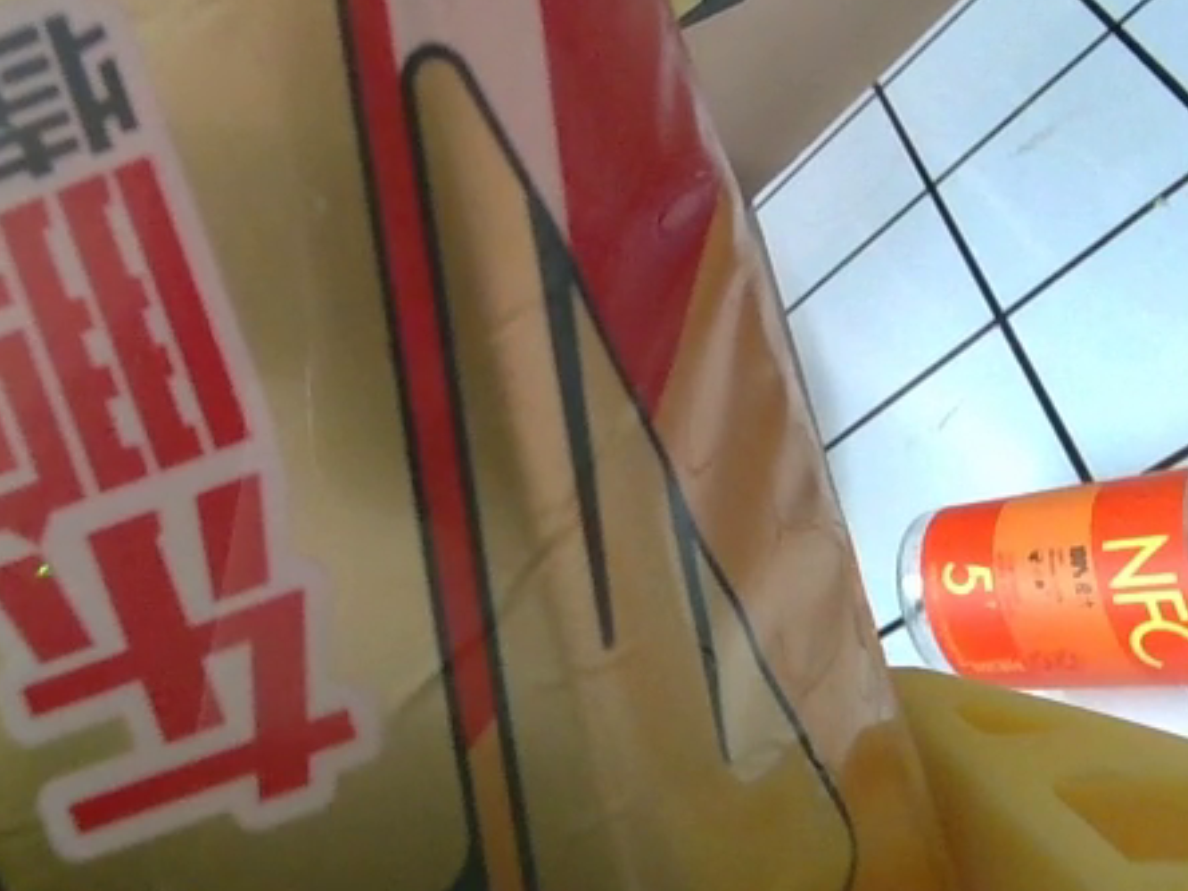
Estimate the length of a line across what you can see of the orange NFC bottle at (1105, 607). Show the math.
Actual span ~ 5.5 cm
Opposite edges: (1104, 482), (1107, 682)
Apparent span = sqrt((1107 - 1104)**2 + (682 - 482)**2) = 200 px
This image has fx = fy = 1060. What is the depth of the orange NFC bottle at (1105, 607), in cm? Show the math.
Depth = focal length * actual span / apparent span = 1060 * 5.5 / 200 = 29.1 cm
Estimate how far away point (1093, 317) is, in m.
0.394
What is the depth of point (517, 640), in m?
0.056
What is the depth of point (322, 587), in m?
0.054
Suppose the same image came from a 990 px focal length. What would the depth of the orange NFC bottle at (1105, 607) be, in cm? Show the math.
Depth = focal length * actual span / apparent span = 990 * 5.5 / 200 = 27.2 cm
